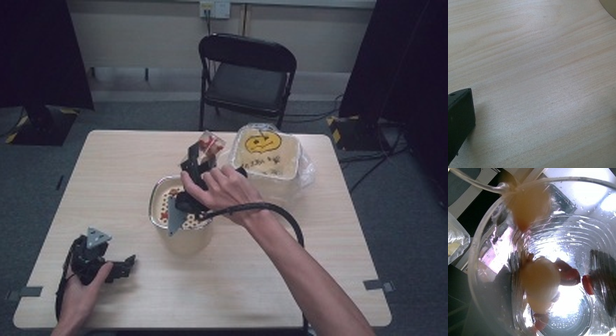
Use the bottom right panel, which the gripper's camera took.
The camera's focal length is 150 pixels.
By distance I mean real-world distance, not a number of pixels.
distance the spot at <473, 212> and the spot at <489, 194>
=> 0.142 m
Estimate the camera's range to the spot at <450, 245>.
=> 0.266 m
How far is the spot at <489, 194> from where the picture was taken?
=> 0.909 m
Find the distance between the spot at <460, 244> and the camera.
=> 0.273 m
How far does the spot at <465, 174> lie from the point of view of this shot?
=> 0.907 m
What's the distance between the spot at <465, 174> and the spot at <450, 245>?
=> 0.815 m
What depth would a depth sensor at the camera report for the spot at <473, 212>?
=> 0.909 m
